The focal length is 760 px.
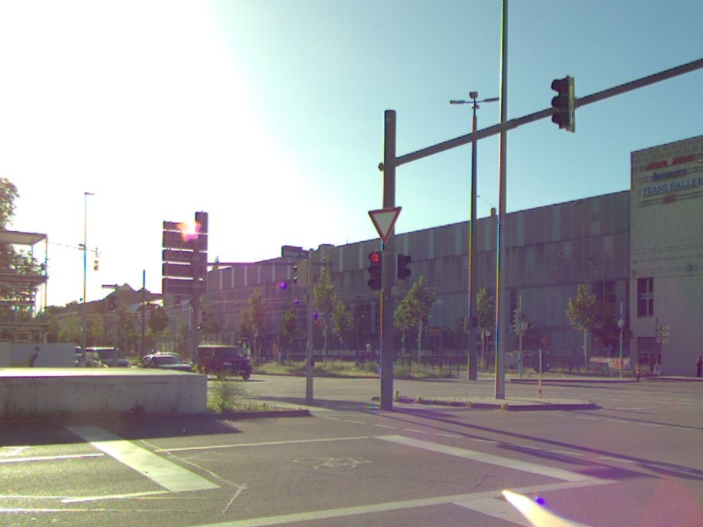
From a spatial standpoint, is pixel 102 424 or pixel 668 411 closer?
pixel 102 424

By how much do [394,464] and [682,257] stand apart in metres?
68.3

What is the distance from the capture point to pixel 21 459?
838 centimetres

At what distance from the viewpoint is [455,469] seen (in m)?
8.21

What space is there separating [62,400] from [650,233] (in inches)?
2718

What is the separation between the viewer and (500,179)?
65.9ft

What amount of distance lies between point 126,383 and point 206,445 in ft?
12.4

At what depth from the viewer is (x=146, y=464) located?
811cm

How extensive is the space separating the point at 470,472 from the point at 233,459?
2.67m

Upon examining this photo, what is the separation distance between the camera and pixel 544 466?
8.55 m

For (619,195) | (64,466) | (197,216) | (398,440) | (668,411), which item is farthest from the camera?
(619,195)

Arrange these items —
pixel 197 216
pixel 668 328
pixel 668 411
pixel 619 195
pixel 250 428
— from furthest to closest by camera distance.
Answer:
1. pixel 619 195
2. pixel 668 328
3. pixel 197 216
4. pixel 668 411
5. pixel 250 428

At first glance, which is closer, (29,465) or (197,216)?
(29,465)

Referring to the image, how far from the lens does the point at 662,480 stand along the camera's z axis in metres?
7.98

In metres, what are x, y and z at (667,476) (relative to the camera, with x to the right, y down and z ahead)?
(3.46, 2.24, 8.13)

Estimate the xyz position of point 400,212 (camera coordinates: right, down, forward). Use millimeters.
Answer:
(1036, -1026, 16265)

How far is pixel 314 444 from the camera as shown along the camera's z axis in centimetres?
983

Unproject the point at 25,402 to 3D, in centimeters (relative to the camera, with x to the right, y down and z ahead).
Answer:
(-519, 212, 1190)

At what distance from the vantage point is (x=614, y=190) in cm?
7662

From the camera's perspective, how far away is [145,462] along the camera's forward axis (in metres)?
8.31

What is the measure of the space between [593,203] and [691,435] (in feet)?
229

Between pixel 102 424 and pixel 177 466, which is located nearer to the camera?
pixel 177 466

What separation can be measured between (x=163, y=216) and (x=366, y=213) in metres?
18.3
